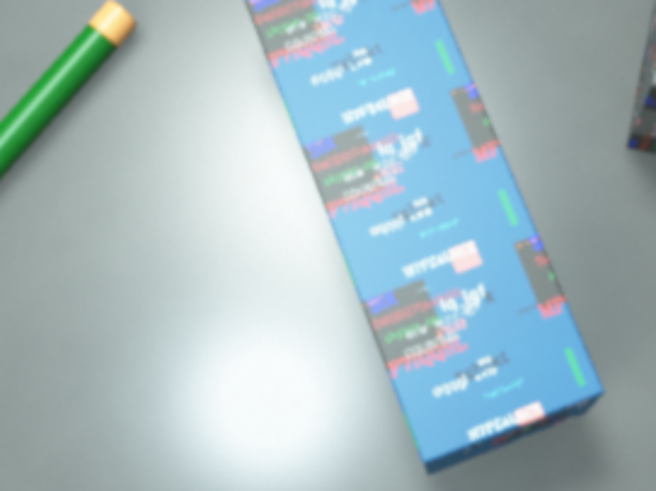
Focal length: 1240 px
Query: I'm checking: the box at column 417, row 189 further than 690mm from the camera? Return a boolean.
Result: false
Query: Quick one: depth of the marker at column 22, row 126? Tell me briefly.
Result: Looks like 534mm.
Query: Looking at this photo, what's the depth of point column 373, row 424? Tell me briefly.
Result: About 504mm.
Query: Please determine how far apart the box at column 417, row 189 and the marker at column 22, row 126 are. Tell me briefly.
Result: Around 182mm, point to point.
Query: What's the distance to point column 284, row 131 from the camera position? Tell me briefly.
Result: Around 538mm.
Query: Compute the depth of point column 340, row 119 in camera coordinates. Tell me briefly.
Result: Depth: 462mm.
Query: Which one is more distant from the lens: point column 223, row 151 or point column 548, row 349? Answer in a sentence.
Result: That would be point column 223, row 151.
